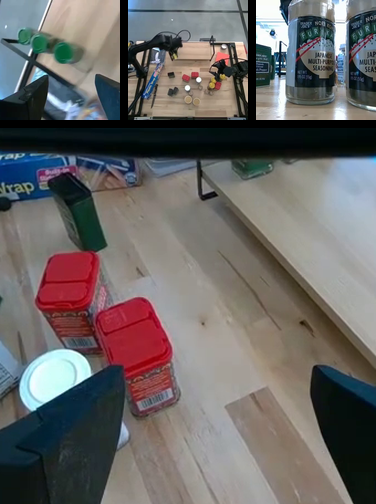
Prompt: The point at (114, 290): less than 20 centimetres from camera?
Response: no

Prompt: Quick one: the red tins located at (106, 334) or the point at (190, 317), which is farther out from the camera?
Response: the point at (190, 317)

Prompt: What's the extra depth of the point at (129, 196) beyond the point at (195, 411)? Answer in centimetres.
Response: 20 centimetres

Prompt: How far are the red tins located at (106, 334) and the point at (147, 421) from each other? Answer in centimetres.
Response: 9 centimetres

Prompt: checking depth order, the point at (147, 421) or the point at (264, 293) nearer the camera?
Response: the point at (147, 421)

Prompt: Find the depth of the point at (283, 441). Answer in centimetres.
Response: 29 centimetres

